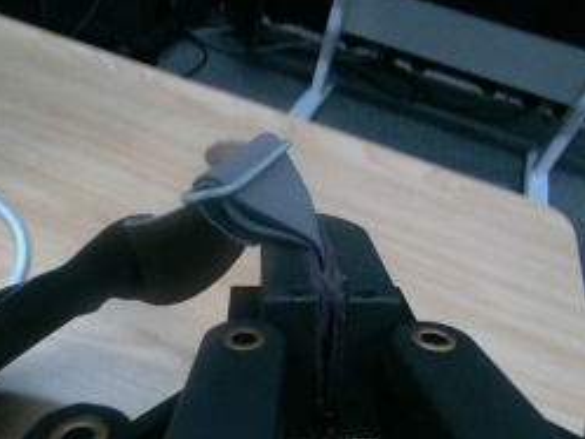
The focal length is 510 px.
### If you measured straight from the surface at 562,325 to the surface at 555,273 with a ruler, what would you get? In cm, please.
That's roughly 5 cm.

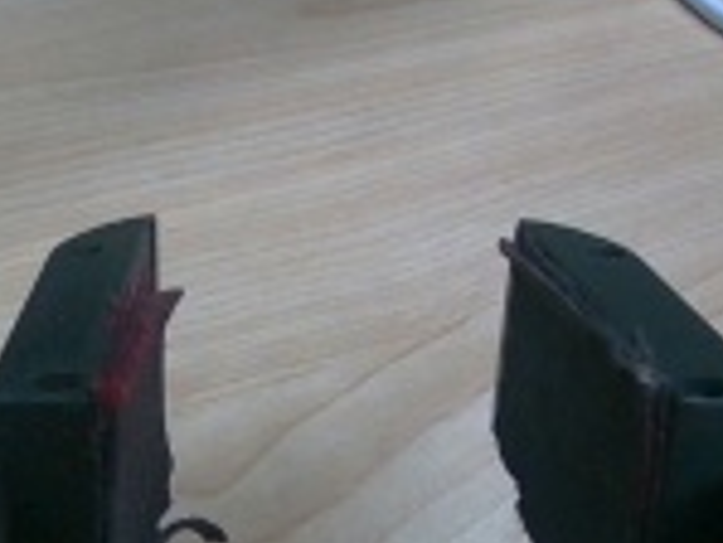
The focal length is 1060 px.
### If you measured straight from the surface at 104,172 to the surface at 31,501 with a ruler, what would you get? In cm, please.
That's roughly 14 cm.

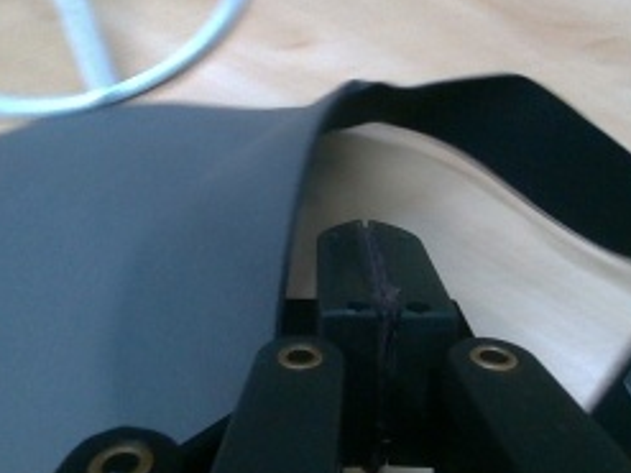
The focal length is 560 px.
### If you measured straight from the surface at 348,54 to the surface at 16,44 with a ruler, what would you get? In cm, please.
That's roughly 12 cm.

